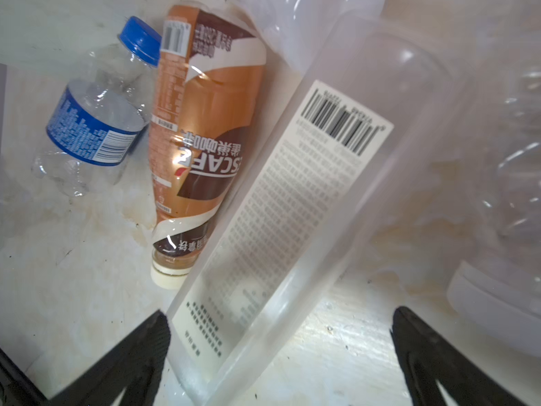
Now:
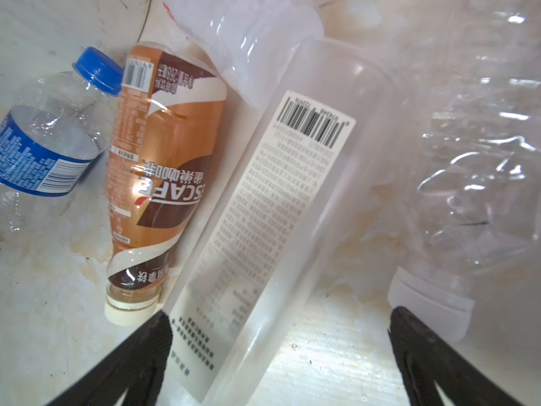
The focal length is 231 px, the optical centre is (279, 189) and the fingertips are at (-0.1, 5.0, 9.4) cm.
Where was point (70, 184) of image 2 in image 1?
[120, 154]
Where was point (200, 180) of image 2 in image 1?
[237, 153]
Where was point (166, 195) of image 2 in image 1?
[204, 166]
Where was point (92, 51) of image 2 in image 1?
[134, 20]
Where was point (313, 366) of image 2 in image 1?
[349, 351]
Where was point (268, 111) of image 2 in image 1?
[304, 83]
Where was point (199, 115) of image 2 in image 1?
[237, 81]
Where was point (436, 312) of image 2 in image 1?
[513, 319]
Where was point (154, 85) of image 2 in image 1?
[191, 49]
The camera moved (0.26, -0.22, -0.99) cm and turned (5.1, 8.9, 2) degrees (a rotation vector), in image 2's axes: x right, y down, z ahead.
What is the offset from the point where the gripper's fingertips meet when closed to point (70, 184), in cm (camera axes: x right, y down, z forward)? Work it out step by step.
Same point in image 1: (120, 154)
Lens distortion: small
Without the rotation = (120, 154) rotated by (-5.1, -8.9, -2) degrees = (61, 178)
Shift in x = 61 - 70 = -9 px, too small to triangulate
Estimated depth ≈ 19.9 cm
Right of the camera = (x - centre x) × depth / focal length = (70 - 279) × 19.9 / 231 = -18.0 cm
Down from the camera = (y - centre y) × depth / focal length = (184 - 189) × 19.9 / 231 = -0.4 cm
Offset = (right, down, depth) - fingertips = (-18.0, -0.4, 19.9) - (-0.1, 5.0, 9.4) = (-17.9, -5.4, 10.5) cm
Between the fingers? no
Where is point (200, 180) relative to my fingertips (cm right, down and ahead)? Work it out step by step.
Same point in image 1: (237, 153)
Lens distortion: small
Without the rotation = (237, 153) rotated by (-5.1, -8.9, -2) degrees = (198, 175)
Shift in y = 175 - 180 = -5 px, too small to triangulate
Estimated depth ≈ 14.5 cm
Right of the camera = (x - centre x) × depth / focal length = (200 - 279) × 14.5 / 231 = -5.0 cm
Down from the camera = (y - centre y) × depth / focal length = (180 - 189) × 14.5 / 231 = -0.6 cm
Offset = (right, down, depth) - fingertips = (-5.0, -0.6, 14.5) - (-0.1, 5.0, 9.4) = (-4.9, -5.6, 5.1) cm
Between the fingers? no
